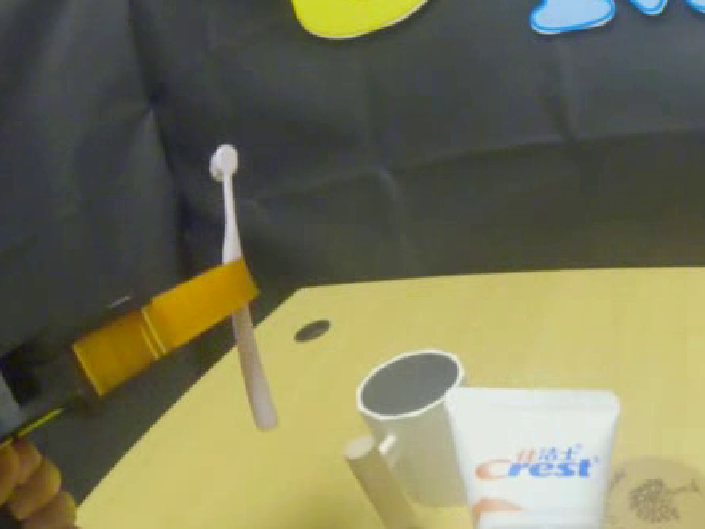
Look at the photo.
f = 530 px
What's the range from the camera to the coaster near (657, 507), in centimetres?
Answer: ~25 cm
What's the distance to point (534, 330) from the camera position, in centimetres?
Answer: ~52 cm
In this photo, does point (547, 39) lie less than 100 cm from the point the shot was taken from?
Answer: yes
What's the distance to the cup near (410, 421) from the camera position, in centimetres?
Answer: ~30 cm
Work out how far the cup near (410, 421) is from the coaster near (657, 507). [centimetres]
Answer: ~18 cm
